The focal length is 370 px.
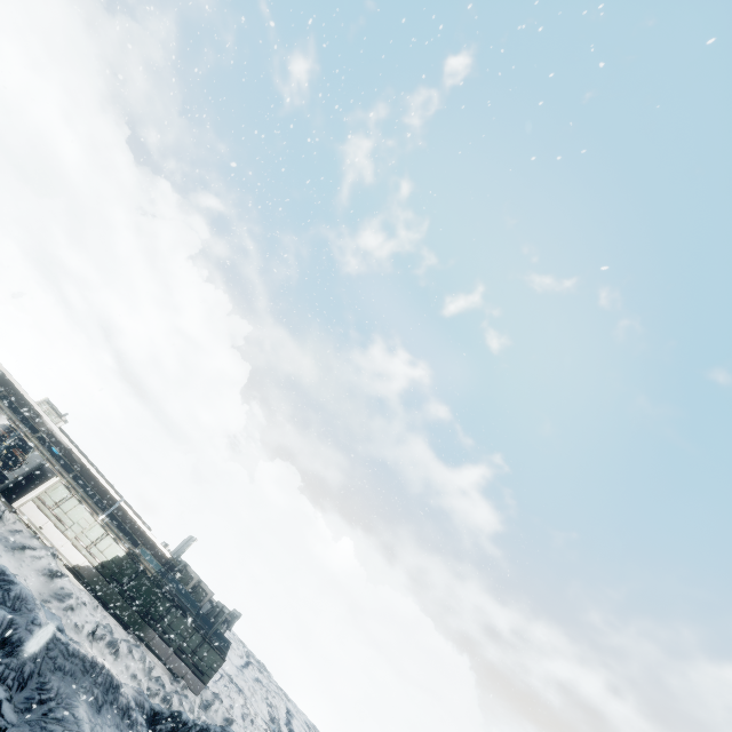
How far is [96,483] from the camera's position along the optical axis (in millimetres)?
28266

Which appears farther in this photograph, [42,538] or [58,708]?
[42,538]

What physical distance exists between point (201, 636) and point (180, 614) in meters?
2.41

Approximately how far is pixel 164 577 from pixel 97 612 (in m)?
4.78

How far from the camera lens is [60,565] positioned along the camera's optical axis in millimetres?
23609

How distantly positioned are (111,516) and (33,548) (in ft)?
36.8

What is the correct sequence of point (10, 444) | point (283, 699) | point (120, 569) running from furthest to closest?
1. point (283, 699)
2. point (10, 444)
3. point (120, 569)

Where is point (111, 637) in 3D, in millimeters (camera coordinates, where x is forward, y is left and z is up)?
(21469, 14927, -15934)

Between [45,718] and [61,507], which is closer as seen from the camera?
[45,718]

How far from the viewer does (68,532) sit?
24.7m

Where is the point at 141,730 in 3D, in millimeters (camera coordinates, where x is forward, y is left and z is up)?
(13961, 8573, -13895)

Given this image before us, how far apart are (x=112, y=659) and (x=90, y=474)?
43.3 feet

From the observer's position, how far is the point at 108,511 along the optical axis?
2664 cm

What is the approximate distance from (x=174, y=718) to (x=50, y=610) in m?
8.57

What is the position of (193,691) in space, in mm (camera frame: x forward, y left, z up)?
(26250, 12346, -23338)

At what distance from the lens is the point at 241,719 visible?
3219cm

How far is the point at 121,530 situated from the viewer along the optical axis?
104 feet

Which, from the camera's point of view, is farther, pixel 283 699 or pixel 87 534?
pixel 283 699

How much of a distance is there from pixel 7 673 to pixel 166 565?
20907 millimetres

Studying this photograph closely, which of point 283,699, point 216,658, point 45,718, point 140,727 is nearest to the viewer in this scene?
point 45,718

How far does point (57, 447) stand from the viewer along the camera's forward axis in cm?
2719

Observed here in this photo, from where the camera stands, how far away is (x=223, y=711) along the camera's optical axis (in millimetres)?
28469

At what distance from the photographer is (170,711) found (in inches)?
696
